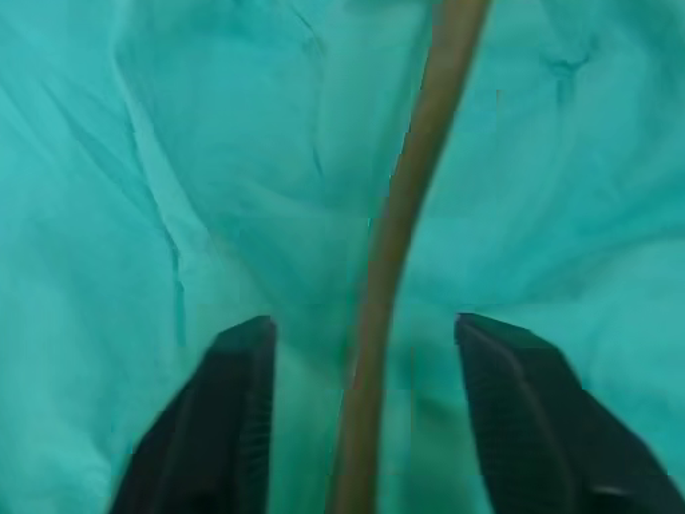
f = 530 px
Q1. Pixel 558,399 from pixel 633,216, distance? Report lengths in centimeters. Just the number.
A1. 10.0

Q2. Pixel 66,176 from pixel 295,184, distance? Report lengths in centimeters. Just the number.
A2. 7.8

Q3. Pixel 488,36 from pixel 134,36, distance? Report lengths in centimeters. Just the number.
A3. 11.5

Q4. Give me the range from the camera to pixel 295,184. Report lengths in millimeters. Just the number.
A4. 159

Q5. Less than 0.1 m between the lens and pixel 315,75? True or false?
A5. false

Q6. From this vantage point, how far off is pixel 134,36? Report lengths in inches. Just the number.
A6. 6.9

